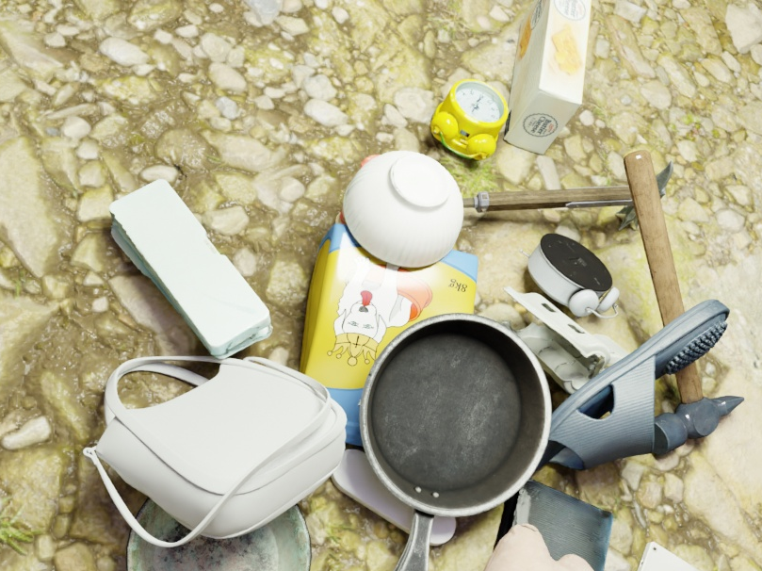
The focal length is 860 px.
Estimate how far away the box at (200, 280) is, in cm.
83.2
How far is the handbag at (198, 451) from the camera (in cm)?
74.7
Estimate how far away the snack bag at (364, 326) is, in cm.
86.0
